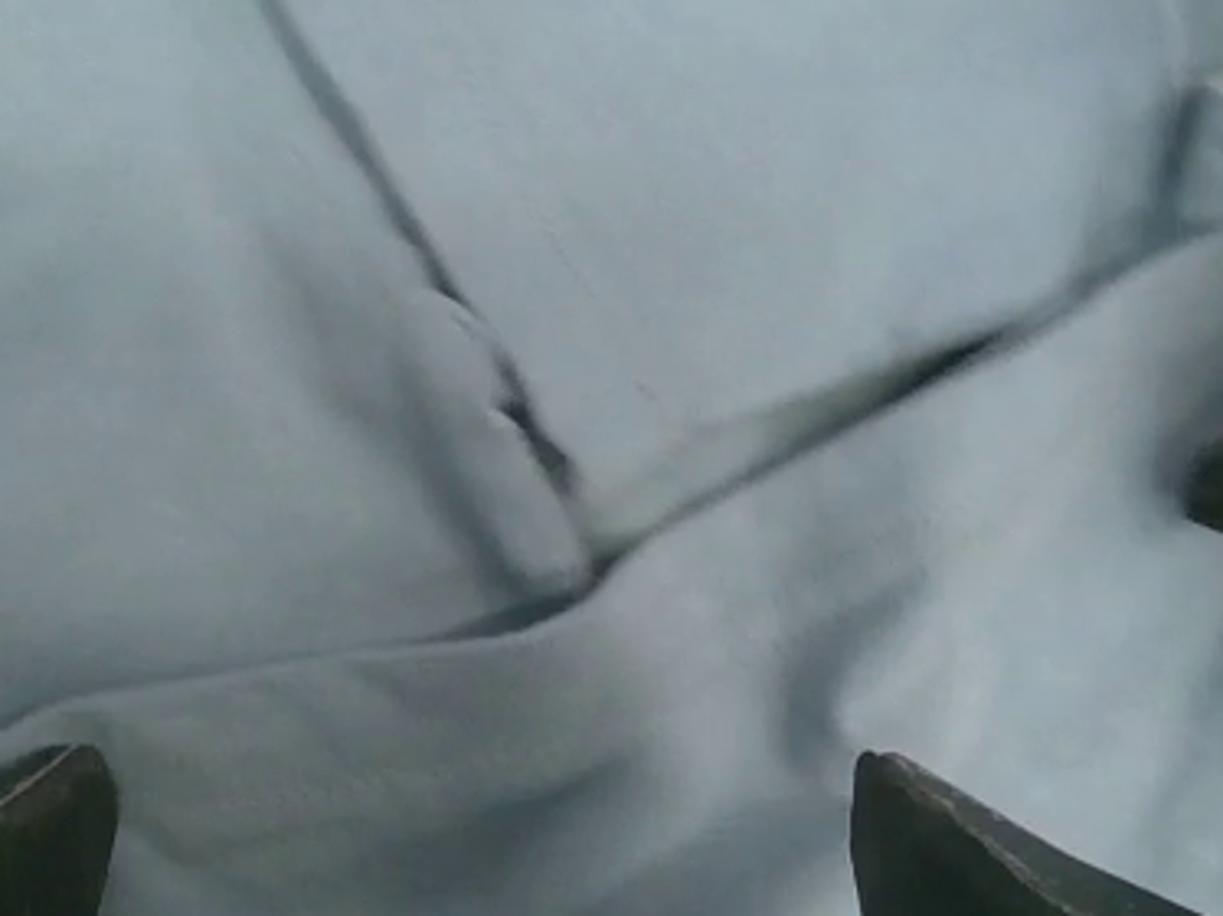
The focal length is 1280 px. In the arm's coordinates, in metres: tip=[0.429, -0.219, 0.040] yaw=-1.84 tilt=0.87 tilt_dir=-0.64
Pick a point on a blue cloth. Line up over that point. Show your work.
Blue cloth: pixel (259, 282)
Spot straight below the gripper: (422, 750)
Error right in the picture: about -0.020 m
Error up in the picture: about 0.060 m
Picture right, in the arm's axes = (cos(yaw), sin(yaw)) = (cos(-1.84), sin(-1.84)) = (-0.266, -0.964)
Picture up, in the arm's axes = (-sin(yaw), cos(yaw)) = (0.964, -0.266)
Move = error right * picture right + error up * picture up = -0.020 * (-0.266, -0.964) + 0.060 * (0.964, -0.266) = (0.063, 0.003) m
Goal = tip + move = (0.429, -0.219) + (0.063, 0.003) = (0.492, -0.216) m
Length of the move = sqrt(0.063^2 + 0.003^2) = 0.063 m
Already lined up (within 0.02 m)? 0.063 >= 0.02, so no
